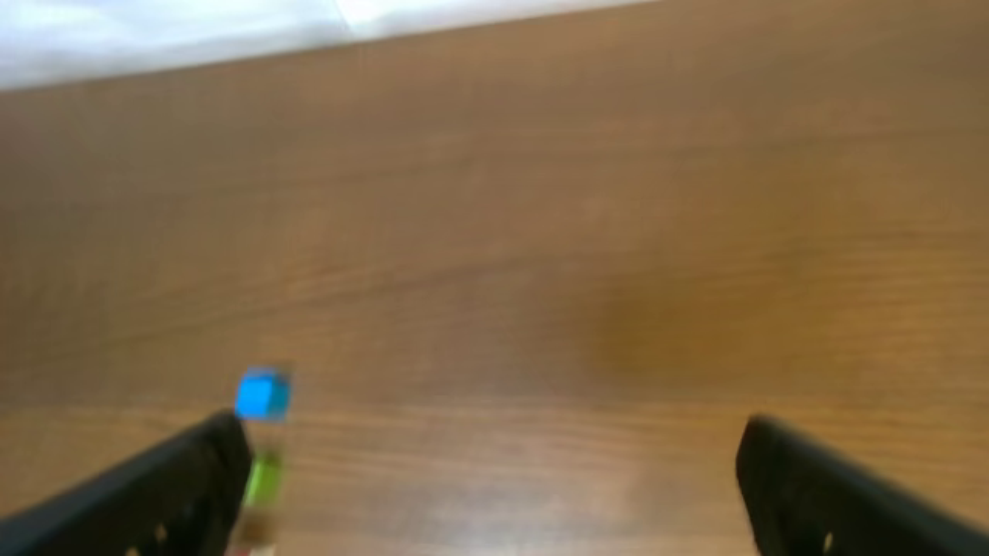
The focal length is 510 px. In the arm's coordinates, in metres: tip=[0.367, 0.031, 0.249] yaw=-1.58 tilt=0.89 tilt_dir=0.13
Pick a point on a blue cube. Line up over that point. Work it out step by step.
Blue cube: at (261, 393)
Where the gripper would land: (563, 475)
Gap right in the picture ≈ -0.216 m
Gap up in the picture ≈ 0.052 m
Picture right, in the arm's axes = (cos(yaw), sin(yaw)) = (cos(-1.58), sin(-1.58)) = (-0.009, -1.000)
Picture up, in the arm's axes = (-sin(yaw), cos(yaw)) = (1.000, -0.009)
Move = gap right * picture right + gap up * picture up = -0.216 * (-0.009, -1.000) + 0.052 * (1.000, -0.009) = (0.054, 0.216) m
Target = tip + move = (0.367, 0.031) + (0.054, 0.216) = (0.421, 0.247) m
Distance to move = sqrt(0.054^2 + 0.216^2) = 0.223 m
Lined up already (within 0.02 m)? 0.223 >= 0.02, so no
